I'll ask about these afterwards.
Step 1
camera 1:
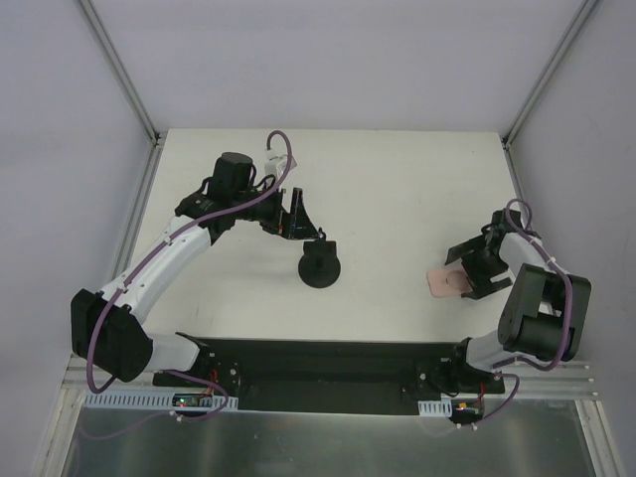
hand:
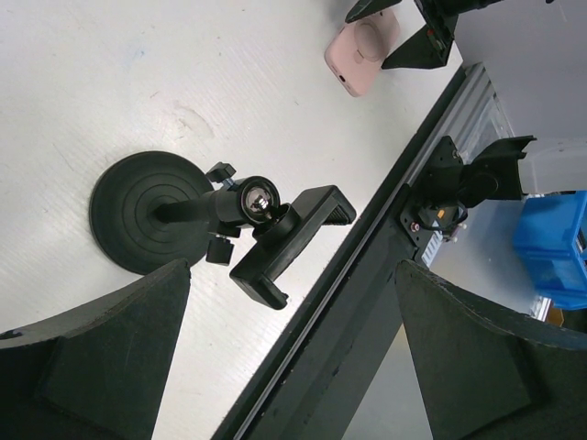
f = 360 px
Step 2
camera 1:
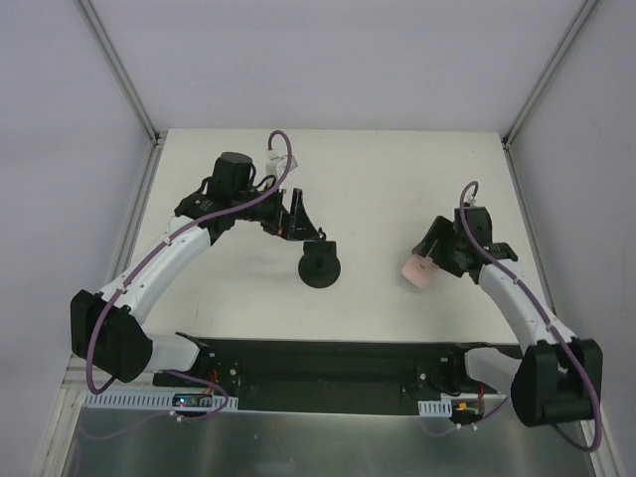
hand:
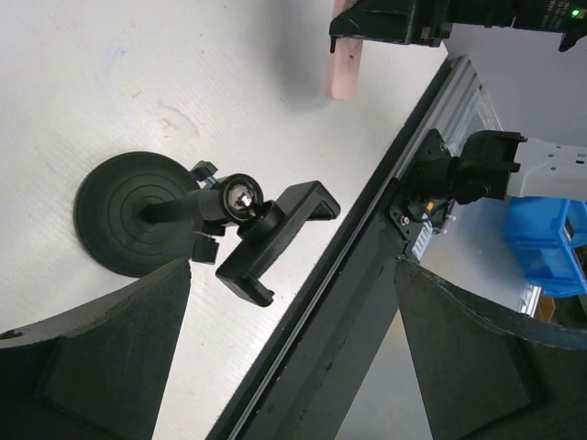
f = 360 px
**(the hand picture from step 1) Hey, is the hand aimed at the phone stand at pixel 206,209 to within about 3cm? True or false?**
false

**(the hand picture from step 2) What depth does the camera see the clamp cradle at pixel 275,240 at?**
18.3cm

